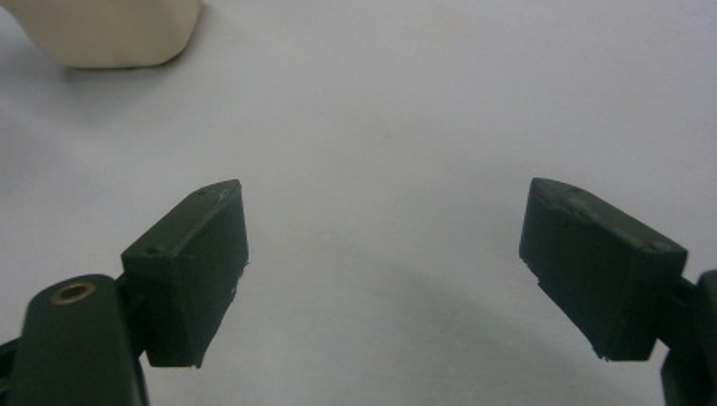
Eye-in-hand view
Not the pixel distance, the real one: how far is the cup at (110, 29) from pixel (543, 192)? 213 mm
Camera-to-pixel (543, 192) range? 90 mm
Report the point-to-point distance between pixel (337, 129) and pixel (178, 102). 89 mm
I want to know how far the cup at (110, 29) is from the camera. 185 mm
